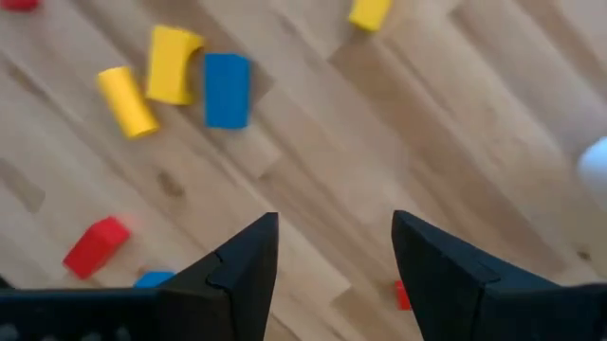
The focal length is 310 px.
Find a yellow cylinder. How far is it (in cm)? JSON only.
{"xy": [128, 100], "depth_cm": 27.2}
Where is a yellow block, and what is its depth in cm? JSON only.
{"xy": [172, 64], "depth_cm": 26.3}
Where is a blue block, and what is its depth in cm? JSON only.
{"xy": [226, 90], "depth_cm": 25.6}
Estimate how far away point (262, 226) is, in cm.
9.1
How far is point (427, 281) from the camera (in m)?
0.080
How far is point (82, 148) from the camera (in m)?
0.318
